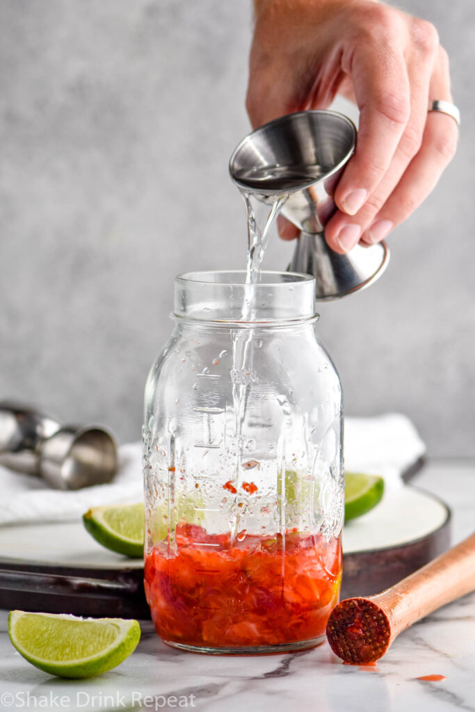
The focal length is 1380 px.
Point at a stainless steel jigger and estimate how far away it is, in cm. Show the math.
Pixel: (310, 193)
Edge pixels: (276, 119), (350, 293)
Size in pixels = sqrt((350 - 276)^2 + (293 - 119)^2) = 189 px
Physical size ≈ 9.1 cm
Depth = focal length * physical size / size in pixels = 1380 * 9.1 / 189 = 66.4 cm
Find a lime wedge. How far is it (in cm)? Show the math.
Pixel: (72, 642)
Edge pixels: (10, 638), (135, 646)
Size in pixels = sqrt((135 - 10)^2 + (646 - 638)^2) = 125 px
Physical size ≈ 5.3 cm
Depth = focal length * physical size / size in pixels = 1380 * 5.3 / 125 = 58.5 cm
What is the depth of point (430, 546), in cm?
70.2
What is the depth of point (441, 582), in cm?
64.0
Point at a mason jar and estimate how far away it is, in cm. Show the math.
Pixel: (243, 468)
Edge pixels: (243, 274), (243, 650)
Size in pixels = 650 - 274 = 376 px
Physical size ≈ 16.7 cm
Depth = focal length * physical size / size in pixels = 1380 * 16.7 / 376 = 61.3 cm
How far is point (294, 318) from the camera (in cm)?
61.2
